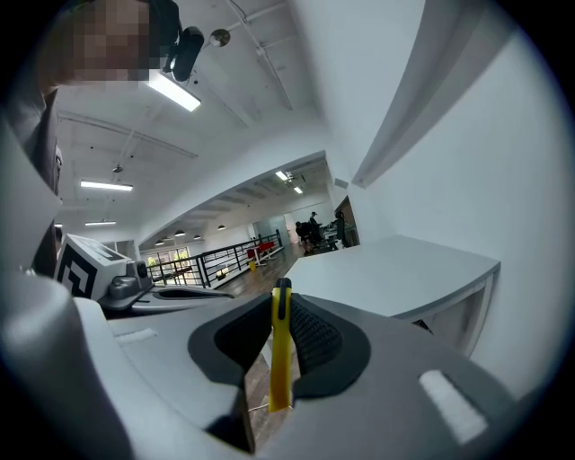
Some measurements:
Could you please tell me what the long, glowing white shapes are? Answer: They are ceiling lights.
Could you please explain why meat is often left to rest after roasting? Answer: Resting helps the meat hold on to its juices when it is sliced.
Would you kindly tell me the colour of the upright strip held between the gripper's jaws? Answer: Mostly yellow.
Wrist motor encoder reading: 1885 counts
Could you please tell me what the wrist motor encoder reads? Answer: 1885 counts.
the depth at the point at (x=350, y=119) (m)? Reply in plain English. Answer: The point at (x=350, y=119) has a depth from the camera of 0.90 m.
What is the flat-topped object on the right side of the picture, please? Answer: It is a white table.
